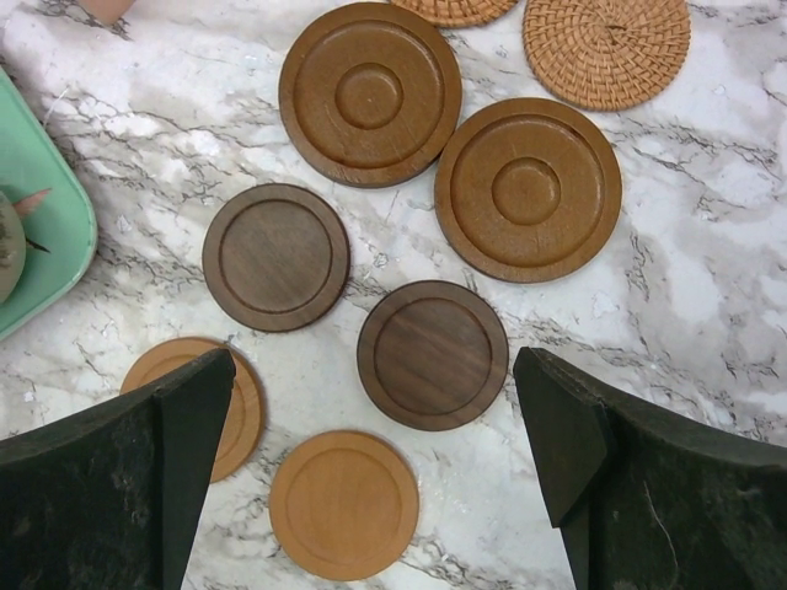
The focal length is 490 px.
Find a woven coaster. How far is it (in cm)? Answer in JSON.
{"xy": [603, 54], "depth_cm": 28.7}
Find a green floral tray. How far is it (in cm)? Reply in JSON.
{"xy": [62, 224], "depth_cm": 29.6}
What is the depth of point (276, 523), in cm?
29.0
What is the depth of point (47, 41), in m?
0.302
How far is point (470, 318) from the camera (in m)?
0.288
